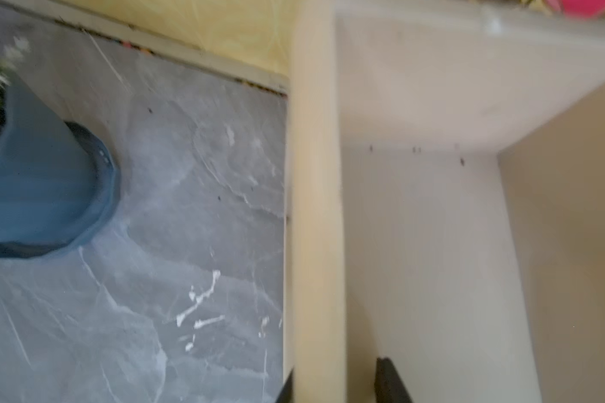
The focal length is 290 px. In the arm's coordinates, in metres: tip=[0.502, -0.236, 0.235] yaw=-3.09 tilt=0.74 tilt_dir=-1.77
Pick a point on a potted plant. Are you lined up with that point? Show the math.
Potted plant: pixel (19, 173)
Where the gripper would land if lowered vertically: (292, 316)
Error right in the image: about -0.196 m
Error up in the image: about 0.099 m
Image right, in the arm's axes = (cos(yaw), sin(yaw)) = (cos(-3.09), sin(-3.09)) = (-0.999, -0.052)
Image up, in the arm's axes = (-sin(yaw), cos(yaw)) = (0.052, -0.999)
Move = error right * image right + error up * image up = -0.196 * (-0.999, -0.052) + 0.099 * (0.052, -0.999) = (0.201, -0.089) m
Target = tip + move = (0.502, -0.236) + (0.201, -0.089) = (0.703, -0.325) m
Distance to move = sqrt(0.201^2 + (-0.089)^2) = 0.220 m
Lined up (within 0.02 m)? 0.220 >= 0.02, so no
